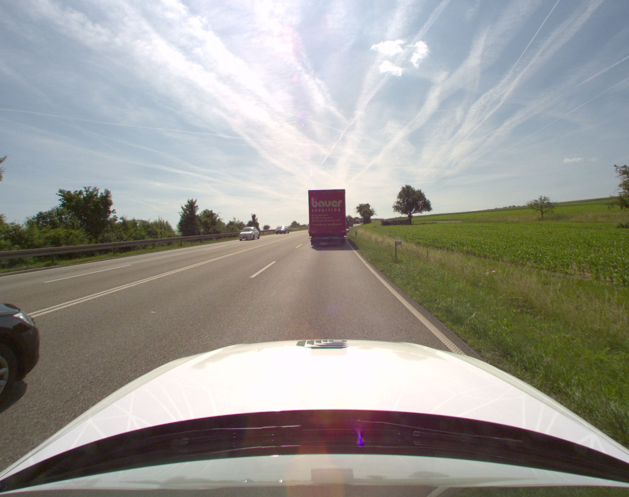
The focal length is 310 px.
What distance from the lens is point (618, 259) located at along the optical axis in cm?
1208

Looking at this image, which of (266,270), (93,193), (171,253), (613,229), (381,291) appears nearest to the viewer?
(381,291)

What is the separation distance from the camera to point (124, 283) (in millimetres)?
8969

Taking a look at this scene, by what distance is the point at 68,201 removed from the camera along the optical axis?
20.7 metres

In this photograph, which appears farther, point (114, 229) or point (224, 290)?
point (114, 229)

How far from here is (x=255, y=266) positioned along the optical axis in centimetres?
1193

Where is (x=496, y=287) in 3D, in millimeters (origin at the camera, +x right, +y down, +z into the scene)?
(4064, 845, 6957)

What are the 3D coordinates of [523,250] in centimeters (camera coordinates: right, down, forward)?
(1177, 7, 1735)

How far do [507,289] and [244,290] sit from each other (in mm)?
5798

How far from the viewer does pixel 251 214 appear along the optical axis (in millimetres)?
57904

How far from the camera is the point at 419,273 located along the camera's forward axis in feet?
28.7

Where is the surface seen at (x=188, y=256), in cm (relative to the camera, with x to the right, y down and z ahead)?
(-716, 39, 1754)

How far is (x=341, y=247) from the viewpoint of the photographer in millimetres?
20124

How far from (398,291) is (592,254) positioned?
42.6 feet

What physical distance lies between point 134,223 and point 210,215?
571 inches

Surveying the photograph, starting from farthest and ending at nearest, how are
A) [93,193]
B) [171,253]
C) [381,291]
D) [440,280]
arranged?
[93,193], [171,253], [440,280], [381,291]

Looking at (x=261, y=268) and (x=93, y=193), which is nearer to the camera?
(x=261, y=268)

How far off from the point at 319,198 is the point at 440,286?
14.6 metres

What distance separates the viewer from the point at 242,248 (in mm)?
21832

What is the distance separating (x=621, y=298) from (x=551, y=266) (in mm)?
6799

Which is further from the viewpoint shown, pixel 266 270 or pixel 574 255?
pixel 574 255

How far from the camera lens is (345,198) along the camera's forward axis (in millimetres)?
20407

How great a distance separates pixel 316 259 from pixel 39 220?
650 inches
